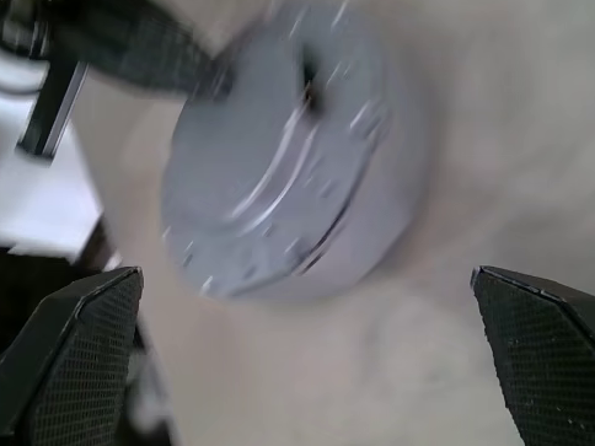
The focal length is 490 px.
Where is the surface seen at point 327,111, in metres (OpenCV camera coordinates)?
(0.008, -0.030, 0.133)

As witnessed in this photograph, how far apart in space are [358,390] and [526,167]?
7.8 cm

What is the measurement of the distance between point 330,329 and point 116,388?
0.292 ft

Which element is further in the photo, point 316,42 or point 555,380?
point 316,42

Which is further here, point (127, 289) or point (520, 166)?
point (520, 166)

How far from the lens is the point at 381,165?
0.127 meters

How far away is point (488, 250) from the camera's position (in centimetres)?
12.7

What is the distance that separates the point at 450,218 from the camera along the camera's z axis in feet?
0.443

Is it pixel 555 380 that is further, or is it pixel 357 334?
pixel 357 334

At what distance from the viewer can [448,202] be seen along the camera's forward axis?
0.449 feet

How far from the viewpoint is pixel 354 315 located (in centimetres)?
15.1

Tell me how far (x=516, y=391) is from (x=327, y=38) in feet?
0.337

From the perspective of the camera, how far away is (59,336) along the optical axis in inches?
2.53

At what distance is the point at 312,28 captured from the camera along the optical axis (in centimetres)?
14.4

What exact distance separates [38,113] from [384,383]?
15.5cm

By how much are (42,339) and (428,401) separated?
0.325ft

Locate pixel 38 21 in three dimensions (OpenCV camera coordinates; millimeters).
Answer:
(-83, -65, 150)

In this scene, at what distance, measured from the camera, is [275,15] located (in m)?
0.155

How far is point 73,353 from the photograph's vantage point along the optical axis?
6.4 centimetres

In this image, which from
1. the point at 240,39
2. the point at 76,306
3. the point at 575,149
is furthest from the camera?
the point at 240,39

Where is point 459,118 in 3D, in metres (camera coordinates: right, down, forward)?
(0.046, -0.030, 0.142)

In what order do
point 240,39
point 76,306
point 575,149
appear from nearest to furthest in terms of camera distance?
point 76,306
point 575,149
point 240,39
